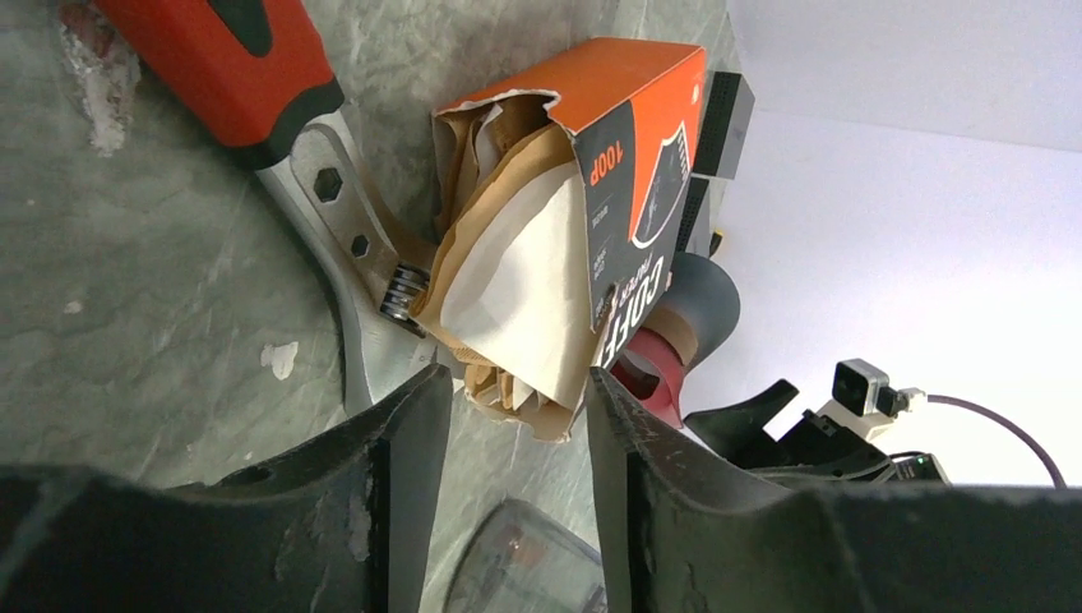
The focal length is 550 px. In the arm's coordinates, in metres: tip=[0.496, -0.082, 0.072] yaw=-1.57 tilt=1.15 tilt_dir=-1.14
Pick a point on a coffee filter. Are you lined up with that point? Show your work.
Coffee filter: pixel (523, 300)
Spot straight below the gripper: (389, 336)
Offset right in the picture ≈ 0.024 m
Offset up in the picture ≈ 0.009 m
Picture right, in the arm's axes = (cos(yaw), sin(yaw)) = (cos(-1.57), sin(-1.57)) = (0.001, -1.000)
Picture up, in the arm's axes = (-sin(yaw), cos(yaw)) = (1.000, 0.001)
Move = offset right × picture right + offset up × picture up = 0.024 × (0.001, -1.000) + 0.009 × (1.000, 0.001) = (0.009, -0.024) m
Target = tip + move = (0.496, -0.082) + (0.009, -0.024) = (0.505, -0.106) m
Length of the move = √(0.009² + (-0.024)²) = 0.026 m
Lined up (within 0.02 m)? 0.026 ≥ 0.02, so no
